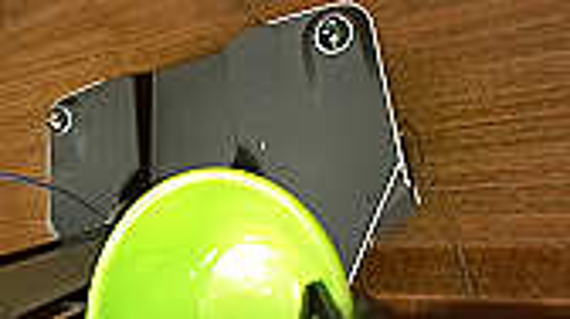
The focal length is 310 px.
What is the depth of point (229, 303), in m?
0.17
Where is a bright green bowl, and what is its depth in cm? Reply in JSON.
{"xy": [218, 249], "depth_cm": 18.2}
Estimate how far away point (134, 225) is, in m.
0.15
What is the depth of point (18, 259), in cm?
24.0
